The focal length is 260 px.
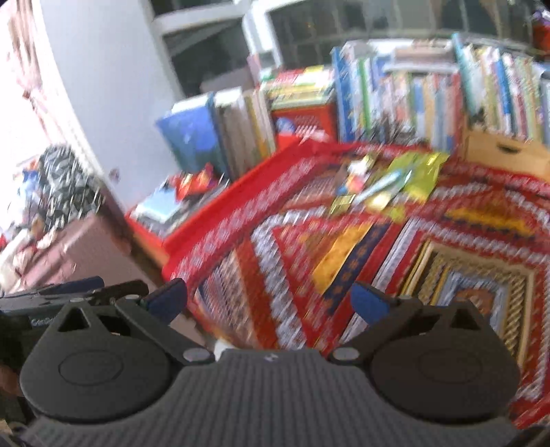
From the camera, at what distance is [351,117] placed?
0.649 meters

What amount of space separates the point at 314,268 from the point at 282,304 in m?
0.079

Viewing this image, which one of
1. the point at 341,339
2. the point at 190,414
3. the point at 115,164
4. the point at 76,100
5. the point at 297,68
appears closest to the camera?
the point at 190,414

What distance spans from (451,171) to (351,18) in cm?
65.0

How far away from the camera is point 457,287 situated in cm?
28.2

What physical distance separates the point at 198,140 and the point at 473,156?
0.701 metres

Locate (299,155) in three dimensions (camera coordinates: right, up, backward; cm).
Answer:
(7.1, 17.1, -66.8)

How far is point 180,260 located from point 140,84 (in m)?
0.516

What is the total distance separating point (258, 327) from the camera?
33.9 centimetres

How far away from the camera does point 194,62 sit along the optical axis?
2.344ft

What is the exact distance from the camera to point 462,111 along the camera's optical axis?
0.440m

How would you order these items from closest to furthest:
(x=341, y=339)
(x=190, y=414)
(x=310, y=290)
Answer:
(x=190, y=414) → (x=341, y=339) → (x=310, y=290)

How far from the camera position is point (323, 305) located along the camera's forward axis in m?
0.337

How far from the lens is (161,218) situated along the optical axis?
57.5 cm

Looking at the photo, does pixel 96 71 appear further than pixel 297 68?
No

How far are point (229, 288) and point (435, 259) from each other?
33.5cm

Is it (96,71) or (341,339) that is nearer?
(341,339)

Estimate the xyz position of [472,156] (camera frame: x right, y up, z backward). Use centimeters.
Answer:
(49.0, 15.4, -46.9)

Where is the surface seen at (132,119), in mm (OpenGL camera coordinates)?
(-395, 282, -600)

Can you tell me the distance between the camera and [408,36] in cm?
59.9

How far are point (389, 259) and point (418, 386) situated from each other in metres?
0.356

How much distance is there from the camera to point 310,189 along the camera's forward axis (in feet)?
1.869

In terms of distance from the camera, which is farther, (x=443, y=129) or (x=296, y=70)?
(x=296, y=70)
